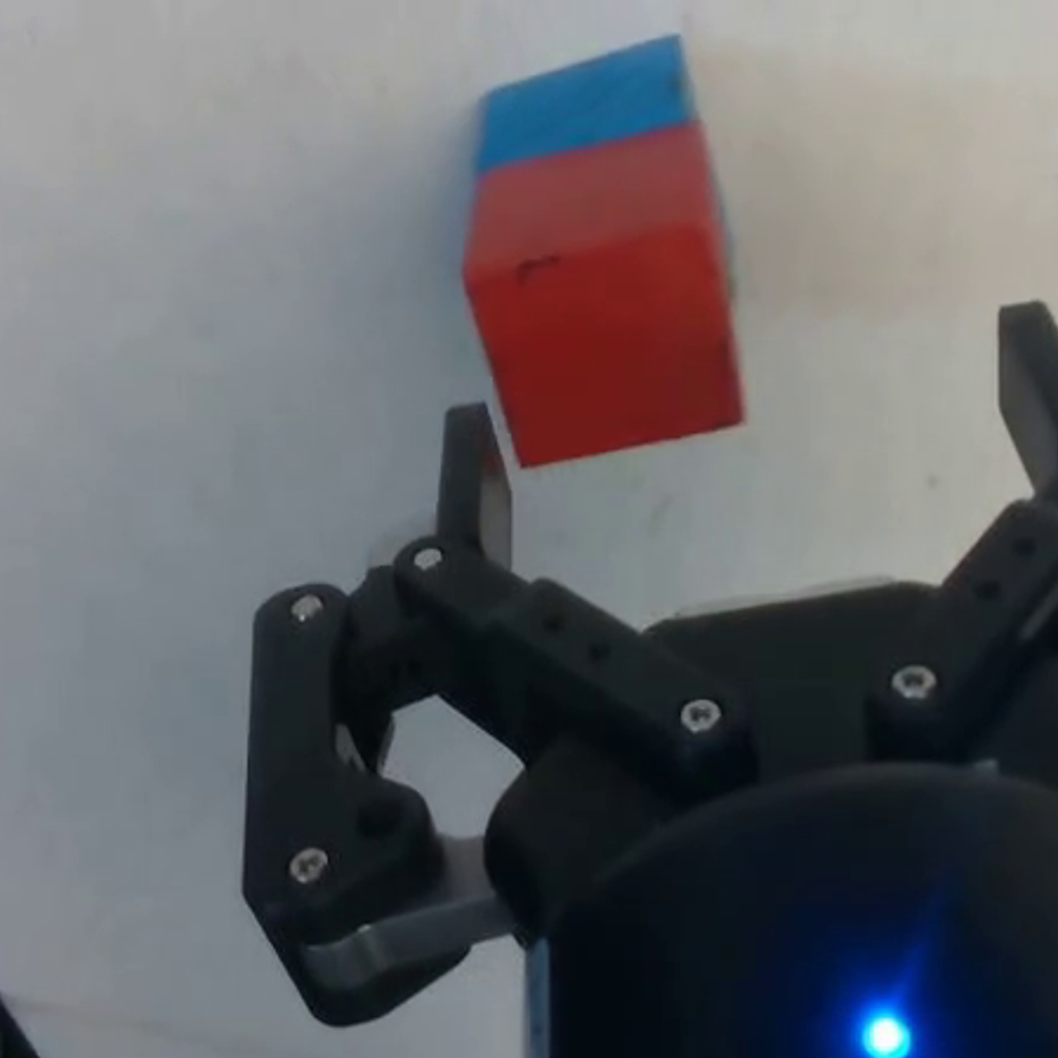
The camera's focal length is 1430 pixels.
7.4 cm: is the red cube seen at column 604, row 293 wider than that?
No
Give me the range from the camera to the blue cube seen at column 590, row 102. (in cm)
33.0
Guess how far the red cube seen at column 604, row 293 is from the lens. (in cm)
28.1
